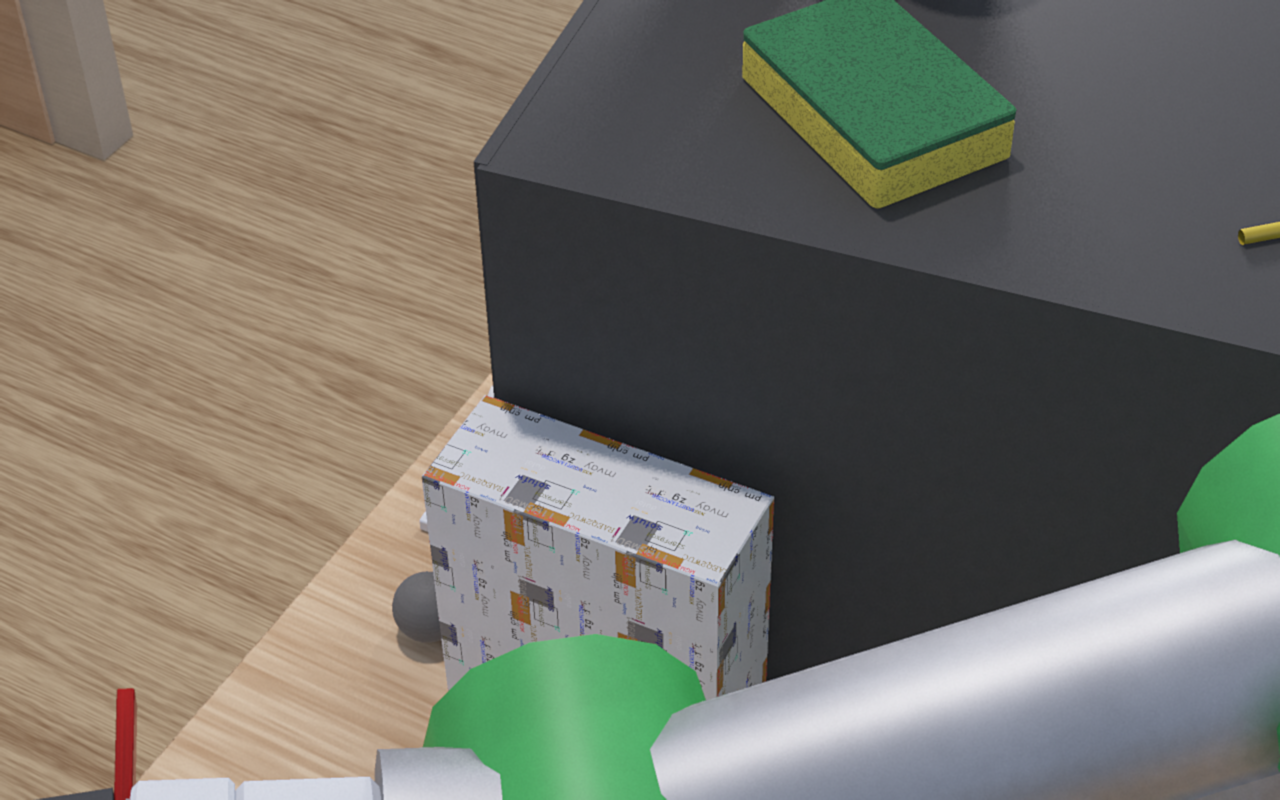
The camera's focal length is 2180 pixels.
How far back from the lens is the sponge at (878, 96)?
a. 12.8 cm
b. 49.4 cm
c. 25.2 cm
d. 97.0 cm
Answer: d
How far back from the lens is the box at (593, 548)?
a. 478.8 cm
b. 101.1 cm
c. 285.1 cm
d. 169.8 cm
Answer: b
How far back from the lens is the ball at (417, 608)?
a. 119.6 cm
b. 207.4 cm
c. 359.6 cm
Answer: a
